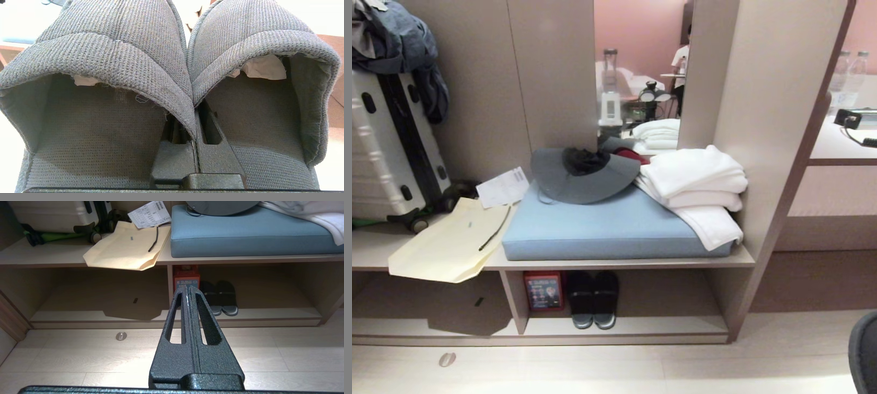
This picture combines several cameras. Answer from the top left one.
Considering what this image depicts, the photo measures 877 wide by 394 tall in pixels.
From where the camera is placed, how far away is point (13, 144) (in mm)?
802

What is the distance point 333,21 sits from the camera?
55.9 centimetres

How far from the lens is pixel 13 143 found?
31.67 inches

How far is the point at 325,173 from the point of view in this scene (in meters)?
0.857

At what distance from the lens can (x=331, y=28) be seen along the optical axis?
573mm

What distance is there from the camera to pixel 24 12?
26.42 inches
